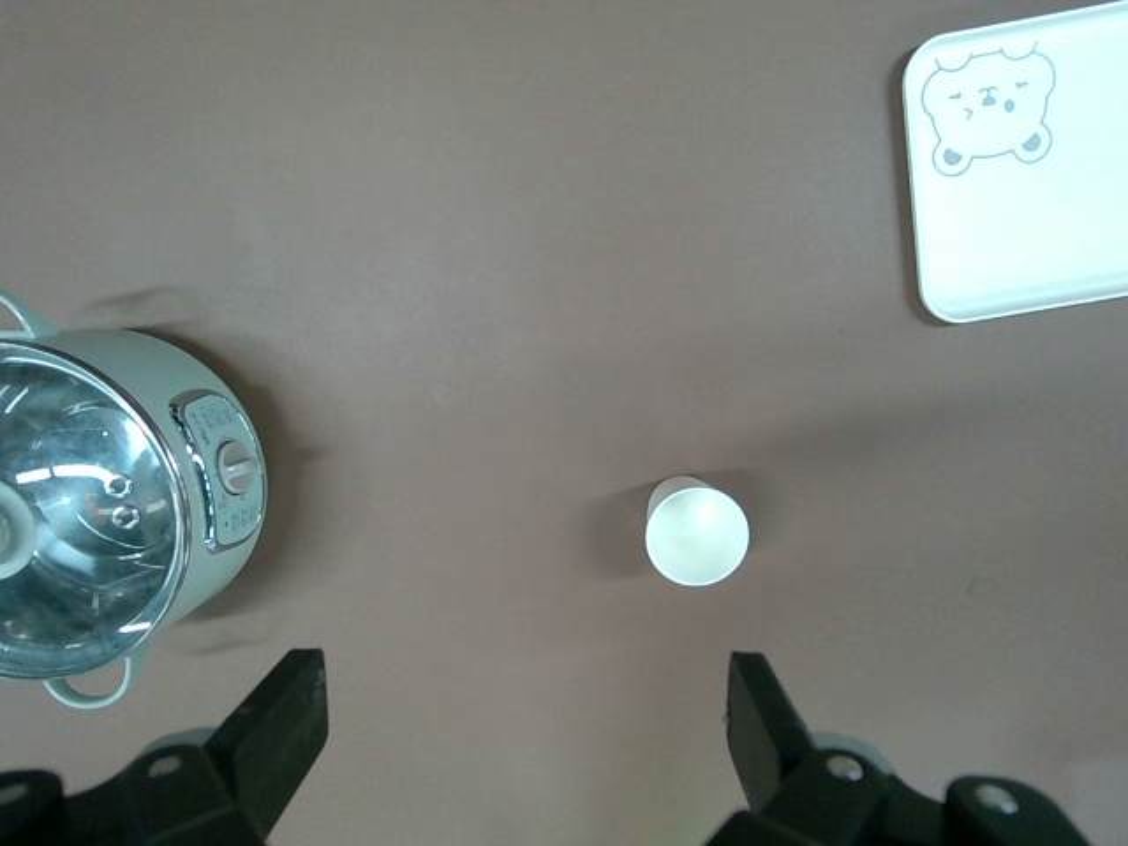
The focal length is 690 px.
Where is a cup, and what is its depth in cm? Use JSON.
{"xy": [698, 533], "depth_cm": 51.9}
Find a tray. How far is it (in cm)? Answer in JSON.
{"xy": [1016, 106], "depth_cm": 53.3}
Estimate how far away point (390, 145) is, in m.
0.550
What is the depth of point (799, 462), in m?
0.585
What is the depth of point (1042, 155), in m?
0.539
